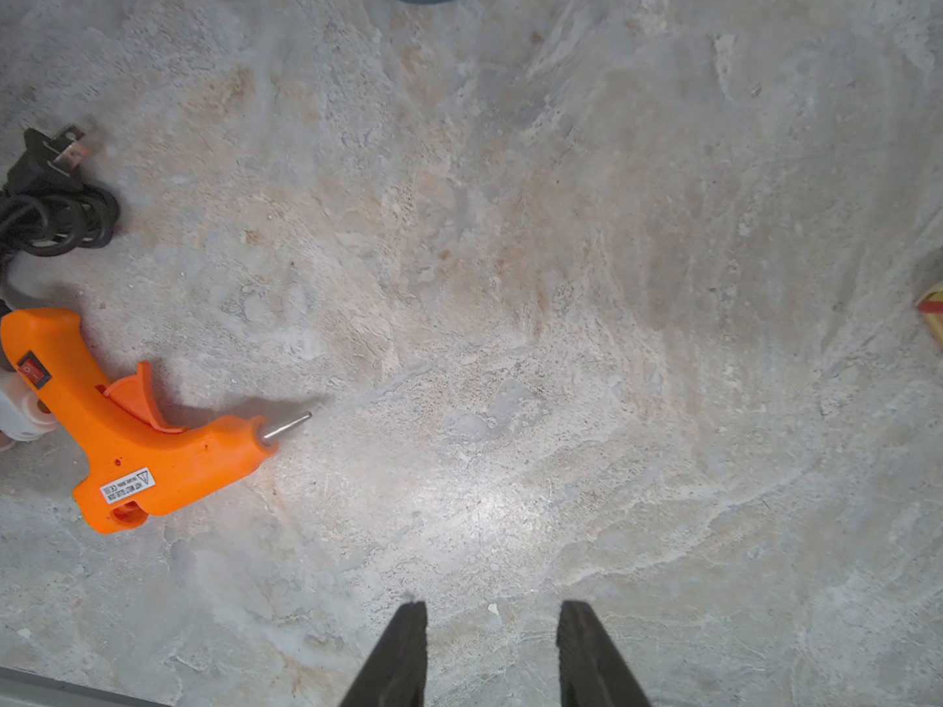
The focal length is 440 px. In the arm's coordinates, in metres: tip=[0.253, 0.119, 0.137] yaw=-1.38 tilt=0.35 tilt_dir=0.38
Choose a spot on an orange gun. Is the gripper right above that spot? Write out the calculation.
Orange gun: pixel (156, 465)
Spot straight below the gripper: (513, 445)
Offset right in the image ≈ -0.172 m
Offset up in the image ≈ -0.009 m
Image right, in the arm's axes = (cos(yaw), sin(yaw)) = (cos(-1.38), sin(-1.38)) = (0.190, -0.982)
Image up, in the arm's axes = (-sin(yaw), cos(yaw)) = (0.982, 0.190)
Move = offset right * image right + offset up * image up = -0.172 * (0.190, -0.982) + (-0.009) * (0.982, 0.190) = (-0.042, 0.167) m
Target = tip + move = (0.253, 0.119) + (-0.042, 0.167) = (0.211, 0.286) m
Distance to move = sqrt((-0.042)^2 + 0.167^2) = 0.172 m
Lined up (within 0.02 m)? 0.172 >= 0.02, so no
